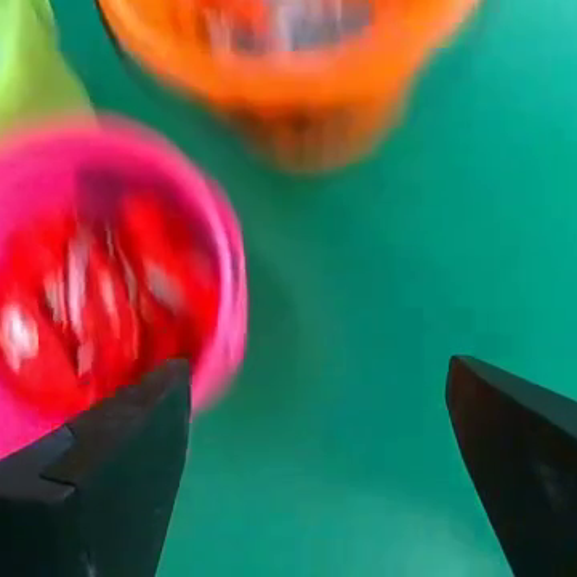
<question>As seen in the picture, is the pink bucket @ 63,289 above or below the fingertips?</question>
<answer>above</answer>
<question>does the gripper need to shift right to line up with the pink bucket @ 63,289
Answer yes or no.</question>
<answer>no</answer>
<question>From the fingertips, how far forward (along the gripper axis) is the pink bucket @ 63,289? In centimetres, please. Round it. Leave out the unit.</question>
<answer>15</answer>
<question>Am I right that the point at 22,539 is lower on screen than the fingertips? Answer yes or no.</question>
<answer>yes</answer>
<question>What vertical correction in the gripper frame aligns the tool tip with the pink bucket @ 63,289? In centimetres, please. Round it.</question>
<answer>down: 4</answer>
